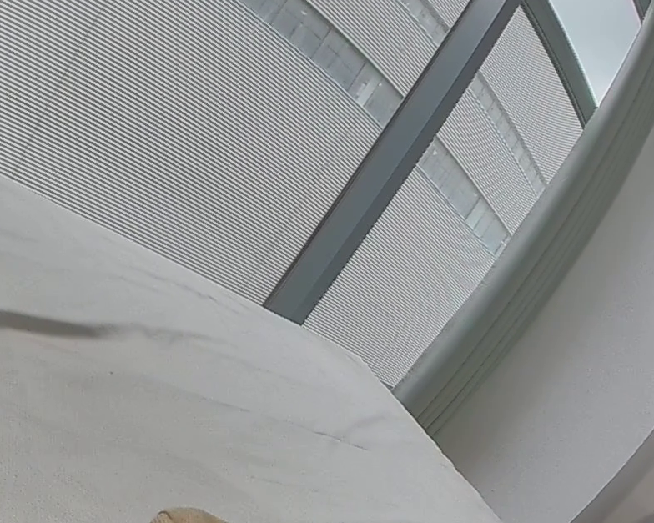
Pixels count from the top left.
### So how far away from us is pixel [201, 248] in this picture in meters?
1.39 m.

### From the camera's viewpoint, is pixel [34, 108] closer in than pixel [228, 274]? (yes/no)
Yes.

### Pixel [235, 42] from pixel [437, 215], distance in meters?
0.97 m.

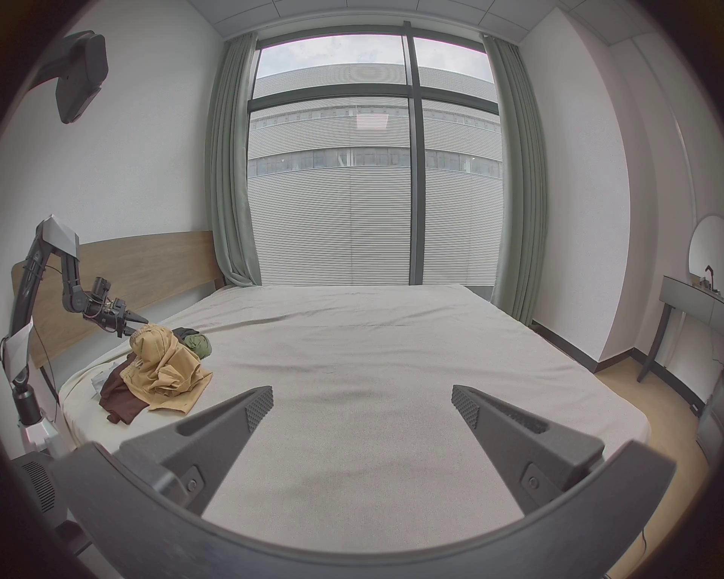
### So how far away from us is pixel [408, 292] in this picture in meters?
1.28 m.

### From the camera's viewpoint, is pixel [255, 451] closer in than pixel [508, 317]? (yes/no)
Yes.

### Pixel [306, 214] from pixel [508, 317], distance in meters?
1.55 m.

